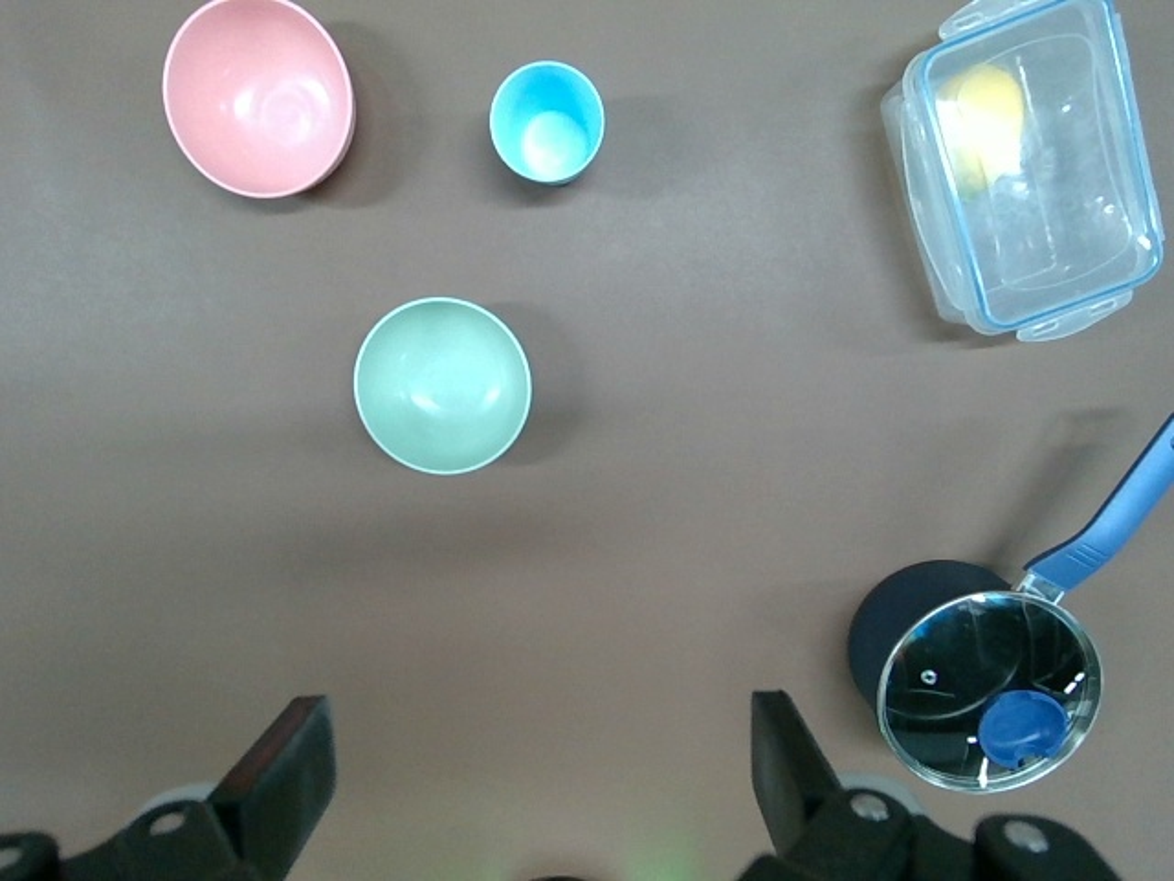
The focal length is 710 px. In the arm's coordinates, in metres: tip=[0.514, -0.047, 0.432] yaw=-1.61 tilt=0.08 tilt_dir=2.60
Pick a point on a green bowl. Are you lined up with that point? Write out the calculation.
Green bowl: pixel (443, 371)
Spot straight below the gripper: (593, 417)
Gap right in the picture ~ -0.120 m
Gap up in the picture ~ 0.041 m
Picture right, in the arm's axes = (cos(yaw), sin(yaw)) = (cos(-1.61), sin(-1.61)) = (-0.039, -0.999)
Picture up, in the arm's axes = (-sin(yaw), cos(yaw)) = (0.999, -0.039)
Move = gap right * picture right + gap up * picture up = -0.120 * (-0.039, -0.999) + 0.041 * (0.999, -0.039) = (0.046, 0.118) m
Goal = tip + move = (0.514, -0.047) + (0.046, 0.118) = (0.560, 0.071) m
Distance to move = sqrt(0.046**2 + 0.118**2) = 0.127 m
Lined up (within 0.02 m)? 0.127 >= 0.02, so no
